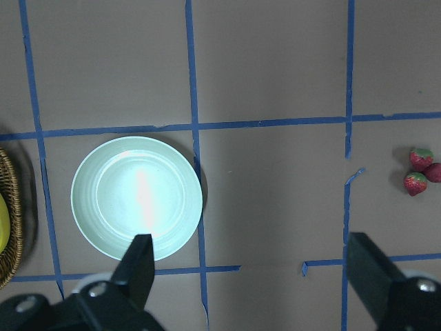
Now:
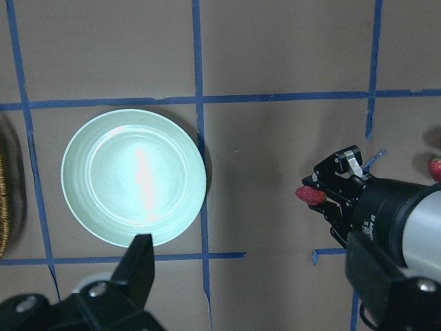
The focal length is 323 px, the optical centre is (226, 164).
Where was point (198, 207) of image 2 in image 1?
[195, 223]
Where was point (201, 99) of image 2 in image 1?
[197, 126]
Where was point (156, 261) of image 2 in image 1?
[157, 275]
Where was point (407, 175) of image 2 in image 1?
[385, 191]
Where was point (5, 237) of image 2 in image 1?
[19, 255]
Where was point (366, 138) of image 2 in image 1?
[345, 158]
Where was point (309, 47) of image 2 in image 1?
[291, 79]
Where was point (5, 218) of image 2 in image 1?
[19, 236]
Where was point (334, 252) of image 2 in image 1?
[322, 264]
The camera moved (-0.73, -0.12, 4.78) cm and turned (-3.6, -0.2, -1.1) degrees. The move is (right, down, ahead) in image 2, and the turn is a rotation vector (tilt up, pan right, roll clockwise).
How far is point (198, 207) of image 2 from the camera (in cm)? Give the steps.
In image 1: (195, 223)
Lens distortion: small
With the camera's turn undone = (195, 223) rotated by (3.6, 0.2, 1.1) degrees = (195, 202)
Disparity in y = 202 - 207 = -5 px, too small to triangulate
Depth ~ 44.9 cm
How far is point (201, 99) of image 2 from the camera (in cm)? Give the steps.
In image 1: (197, 126)
Lens distortion: small
With the camera's turn undone = (197, 126) rotated by (3.6, 0.2, 1.1) degrees = (199, 105)
Disparity in y = 105 - 99 = 6 px, too small to triangulate
Depth ~ 43.3 cm
